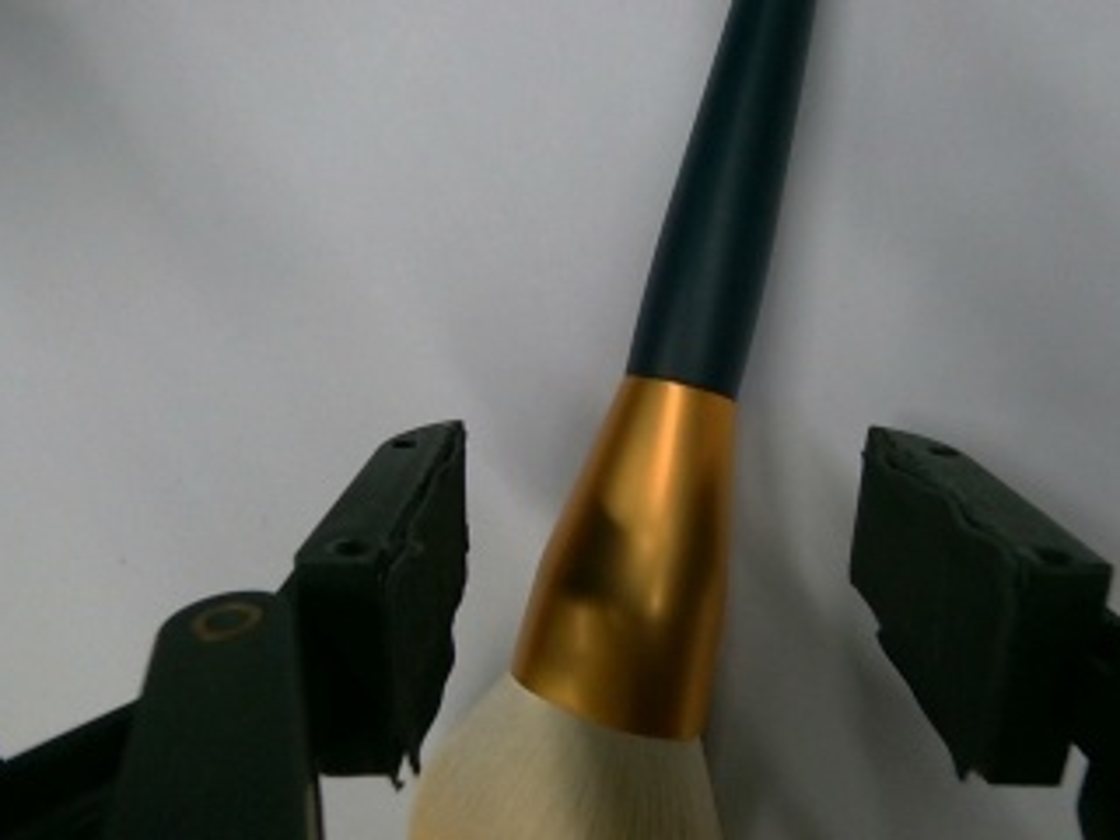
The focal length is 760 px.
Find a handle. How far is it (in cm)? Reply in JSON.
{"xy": [722, 211], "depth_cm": 10.9}
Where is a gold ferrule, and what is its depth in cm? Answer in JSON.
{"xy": [642, 540], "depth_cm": 10.1}
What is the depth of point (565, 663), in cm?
9.1
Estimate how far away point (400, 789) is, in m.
0.11
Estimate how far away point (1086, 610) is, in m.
0.06
